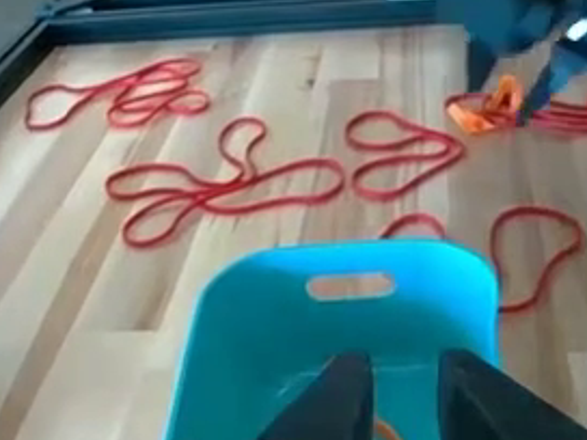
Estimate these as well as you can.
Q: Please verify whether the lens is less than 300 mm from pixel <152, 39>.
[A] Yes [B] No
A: [B] No
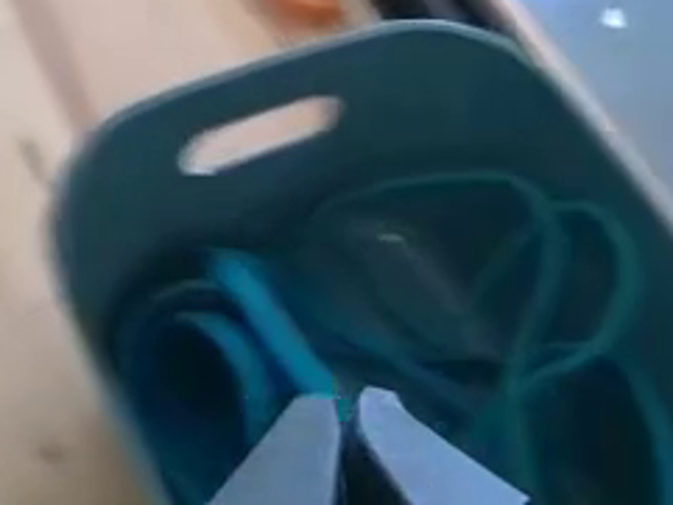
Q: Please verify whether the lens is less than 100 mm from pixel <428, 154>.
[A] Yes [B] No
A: [B] No
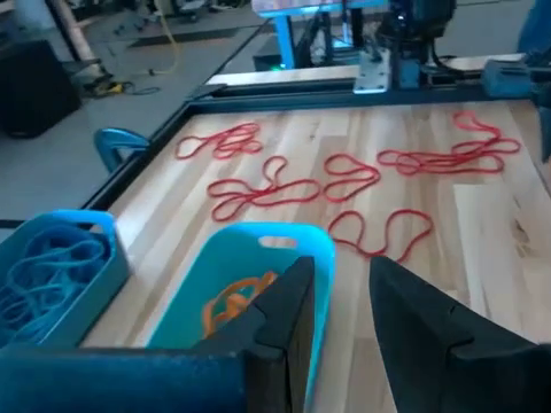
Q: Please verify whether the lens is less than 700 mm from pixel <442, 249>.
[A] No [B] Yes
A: [B] Yes
